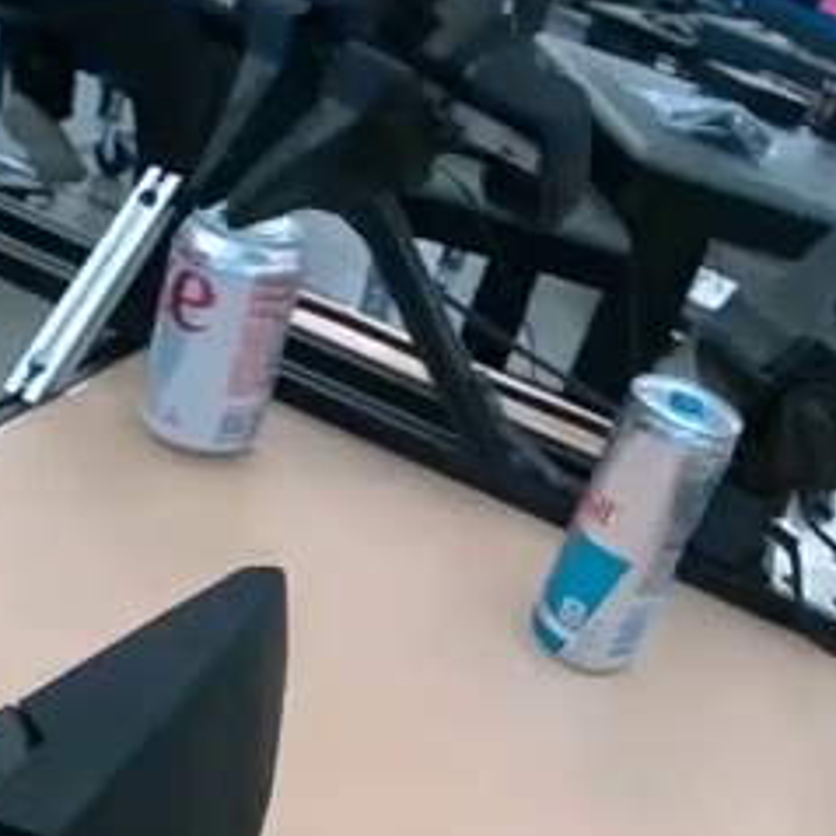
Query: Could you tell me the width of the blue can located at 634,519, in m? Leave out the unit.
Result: 0.051
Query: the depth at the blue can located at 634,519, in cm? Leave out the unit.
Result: 52.1
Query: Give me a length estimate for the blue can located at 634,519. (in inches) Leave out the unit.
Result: 5.8
